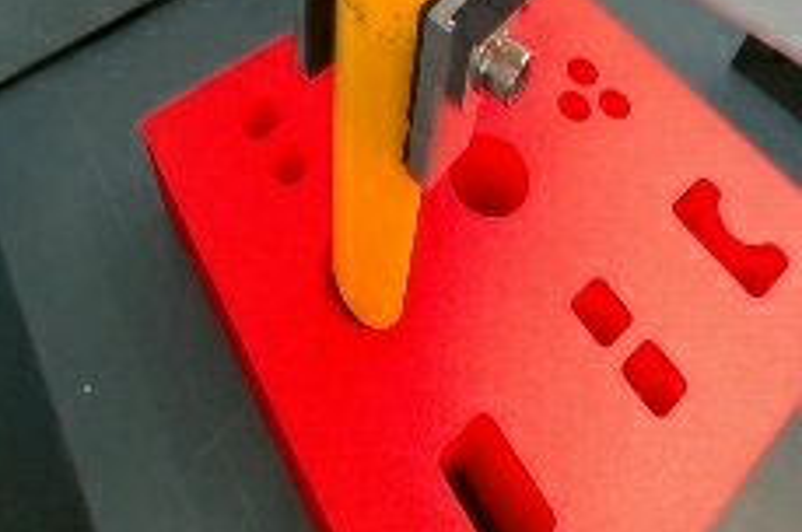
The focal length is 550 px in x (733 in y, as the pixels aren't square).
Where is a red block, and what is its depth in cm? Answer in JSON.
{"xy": [593, 355], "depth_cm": 20.2}
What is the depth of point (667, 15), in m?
0.370
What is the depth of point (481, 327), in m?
0.206
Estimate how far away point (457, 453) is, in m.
0.207
